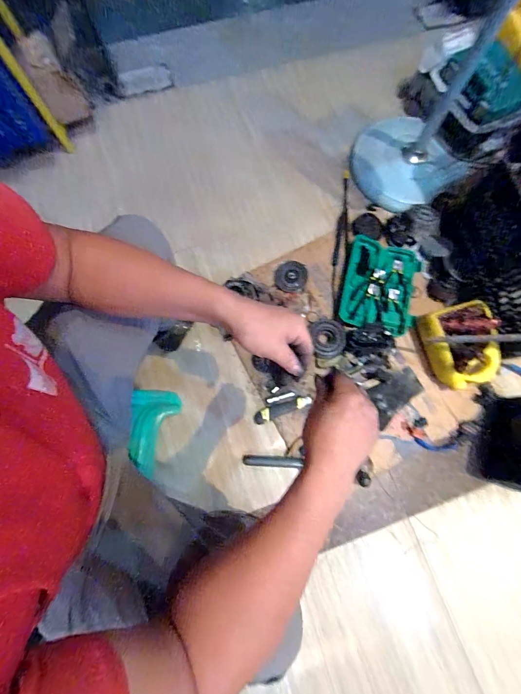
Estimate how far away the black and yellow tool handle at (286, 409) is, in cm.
84.9
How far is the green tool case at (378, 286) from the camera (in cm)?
93.1
